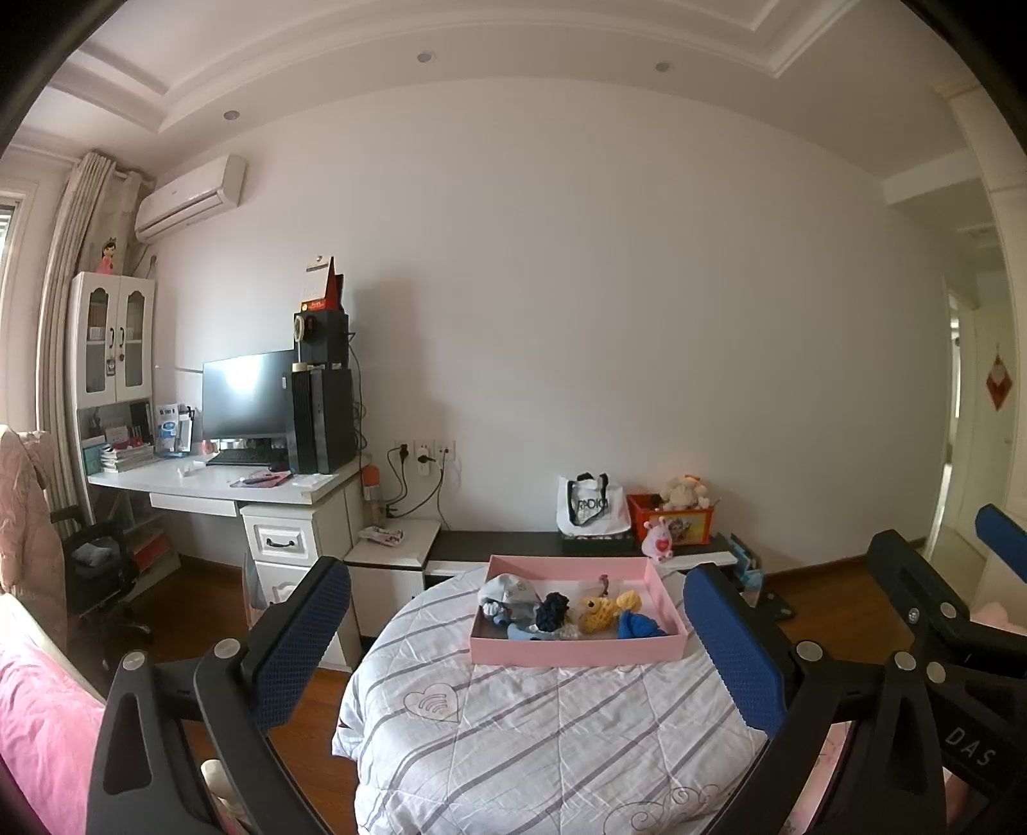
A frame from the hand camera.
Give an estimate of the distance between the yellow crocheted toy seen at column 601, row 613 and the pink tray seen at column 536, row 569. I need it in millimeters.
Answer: About 161 millimeters, straight-line.
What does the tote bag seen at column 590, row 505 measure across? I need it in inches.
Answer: roughly 11.4 inches
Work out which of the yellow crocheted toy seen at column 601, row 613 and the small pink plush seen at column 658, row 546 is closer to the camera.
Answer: Going with the yellow crocheted toy.
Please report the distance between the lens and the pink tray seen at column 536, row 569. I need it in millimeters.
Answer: Around 735 millimeters.
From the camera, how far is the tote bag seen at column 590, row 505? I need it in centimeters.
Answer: The tote bag seen at column 590, row 505 sits about 164.0 centimeters away.
